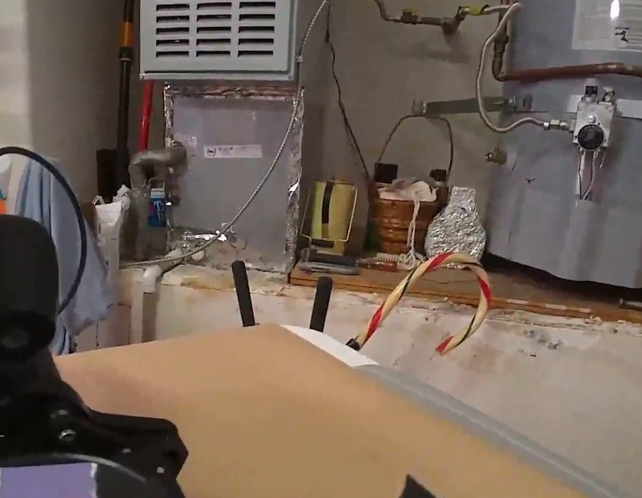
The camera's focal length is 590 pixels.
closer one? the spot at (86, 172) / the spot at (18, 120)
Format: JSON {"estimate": "spot at (18, 120)"}
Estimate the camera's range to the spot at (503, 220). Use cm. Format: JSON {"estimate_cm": 161}
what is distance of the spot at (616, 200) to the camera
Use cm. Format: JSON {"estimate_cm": 140}
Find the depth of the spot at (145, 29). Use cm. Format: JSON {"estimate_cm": 133}
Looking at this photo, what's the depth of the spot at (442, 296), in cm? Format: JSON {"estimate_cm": 136}
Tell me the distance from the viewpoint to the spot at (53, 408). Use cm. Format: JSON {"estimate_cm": 17}
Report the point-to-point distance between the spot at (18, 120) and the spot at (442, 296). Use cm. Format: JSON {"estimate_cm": 110}
